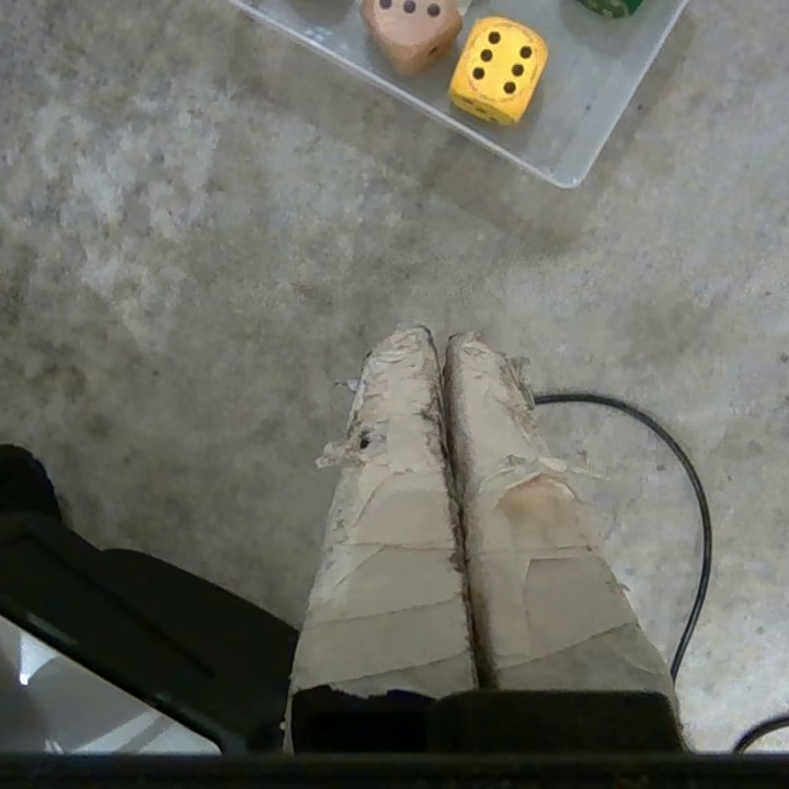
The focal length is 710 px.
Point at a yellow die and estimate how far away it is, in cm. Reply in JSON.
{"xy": [500, 67], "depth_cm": 43.1}
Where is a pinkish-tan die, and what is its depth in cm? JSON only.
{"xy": [407, 42], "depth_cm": 43.2}
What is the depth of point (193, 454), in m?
0.555
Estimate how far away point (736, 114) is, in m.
0.477
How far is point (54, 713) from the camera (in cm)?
32.8
